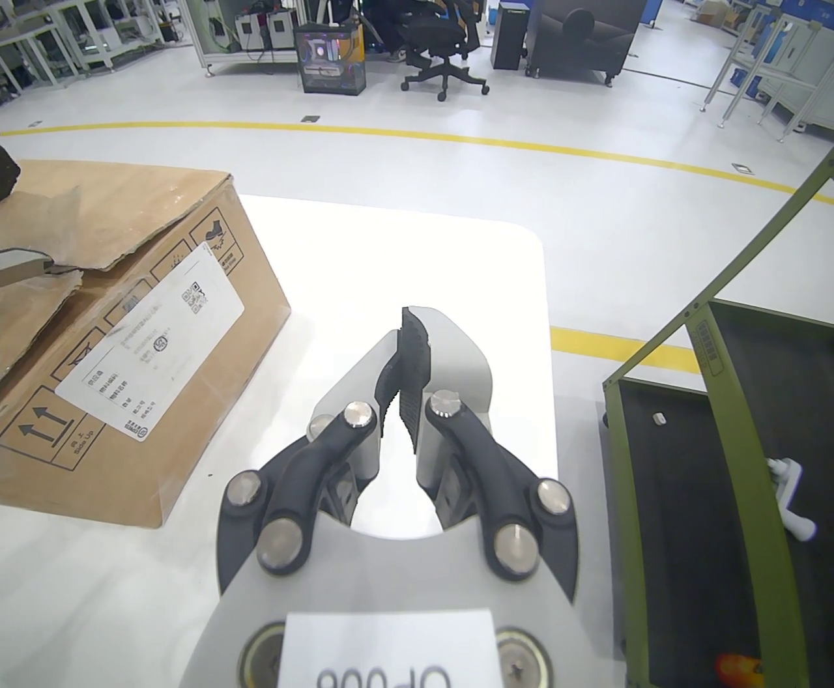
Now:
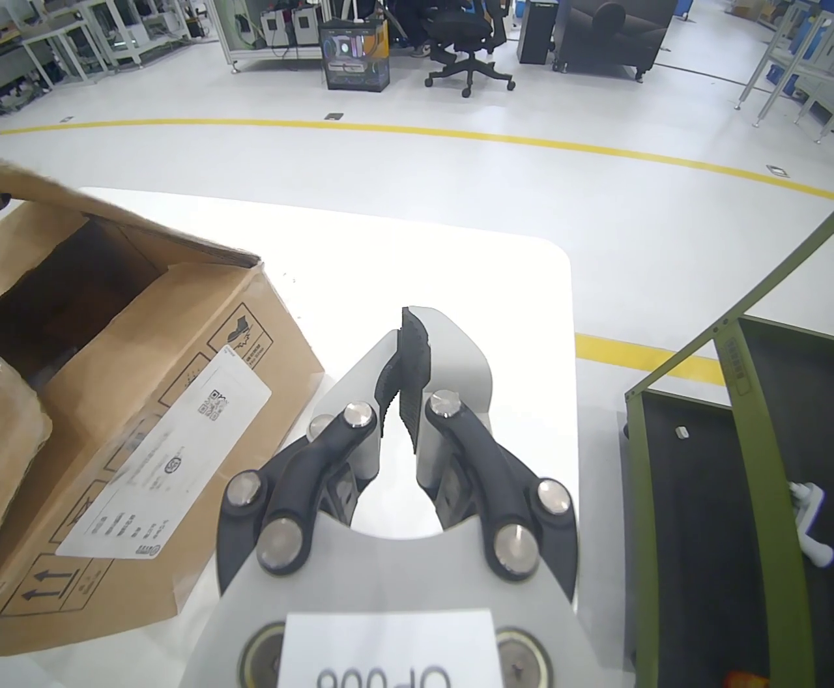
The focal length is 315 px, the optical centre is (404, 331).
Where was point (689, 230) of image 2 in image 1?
[659, 227]
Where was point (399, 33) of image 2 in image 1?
[375, 38]
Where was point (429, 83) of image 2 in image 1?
[405, 87]
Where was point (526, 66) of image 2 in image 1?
[500, 72]
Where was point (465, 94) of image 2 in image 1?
[441, 98]
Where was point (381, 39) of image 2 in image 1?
[356, 43]
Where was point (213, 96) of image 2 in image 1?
[186, 99]
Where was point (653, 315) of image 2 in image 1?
[627, 308]
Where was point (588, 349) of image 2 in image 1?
[563, 341]
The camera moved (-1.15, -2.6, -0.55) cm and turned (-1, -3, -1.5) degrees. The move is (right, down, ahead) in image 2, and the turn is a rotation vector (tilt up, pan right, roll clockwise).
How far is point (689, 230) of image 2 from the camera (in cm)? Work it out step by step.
Match in image 1: (659, 227)
Lens distortion: too large to triangulate
Depth by eye ≈ 133.8 cm
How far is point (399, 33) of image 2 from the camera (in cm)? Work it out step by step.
Match in image 1: (375, 38)
Lens distortion: too large to triangulate
Depth by eye ≈ 277.3 cm
